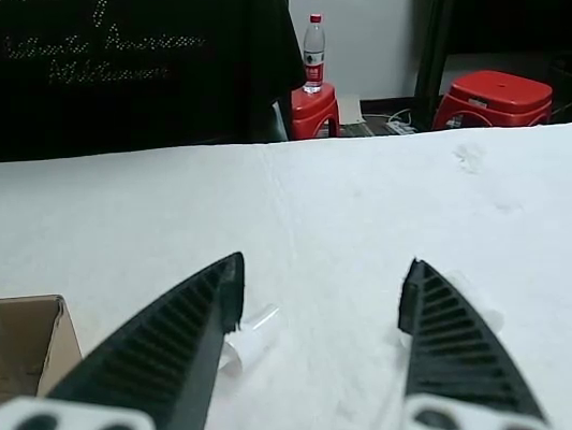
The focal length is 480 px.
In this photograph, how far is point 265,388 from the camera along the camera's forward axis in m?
0.293

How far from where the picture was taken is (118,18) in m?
0.576

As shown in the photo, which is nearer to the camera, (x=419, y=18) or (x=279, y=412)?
(x=279, y=412)

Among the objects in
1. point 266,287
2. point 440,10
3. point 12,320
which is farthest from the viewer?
point 440,10

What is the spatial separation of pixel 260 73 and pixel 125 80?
18.3 cm

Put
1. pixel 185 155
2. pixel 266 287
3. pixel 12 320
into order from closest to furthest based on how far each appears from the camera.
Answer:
pixel 12 320
pixel 266 287
pixel 185 155

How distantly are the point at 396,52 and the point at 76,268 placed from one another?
200.3 cm

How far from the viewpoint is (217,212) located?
434 mm

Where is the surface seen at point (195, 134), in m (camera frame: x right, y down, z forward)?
(-0.131, -0.117, 0.699)

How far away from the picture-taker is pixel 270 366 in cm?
30.6

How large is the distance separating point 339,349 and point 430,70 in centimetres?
189.4

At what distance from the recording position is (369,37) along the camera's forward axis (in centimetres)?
205.9

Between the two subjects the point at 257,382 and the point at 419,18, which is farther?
the point at 419,18

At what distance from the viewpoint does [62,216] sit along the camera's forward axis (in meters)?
0.429

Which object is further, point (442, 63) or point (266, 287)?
point (442, 63)

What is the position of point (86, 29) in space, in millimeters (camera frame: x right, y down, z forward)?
(-240, -223, 574)

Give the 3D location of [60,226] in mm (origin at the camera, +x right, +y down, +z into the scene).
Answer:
(-194, 10, 416)

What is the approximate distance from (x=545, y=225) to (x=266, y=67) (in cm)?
40.8

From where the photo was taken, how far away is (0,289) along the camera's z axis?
350 millimetres

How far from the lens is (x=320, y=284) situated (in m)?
0.364

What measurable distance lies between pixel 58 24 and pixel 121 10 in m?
0.075

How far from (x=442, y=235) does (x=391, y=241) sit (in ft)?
0.156

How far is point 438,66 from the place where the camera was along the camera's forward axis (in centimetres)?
196.5
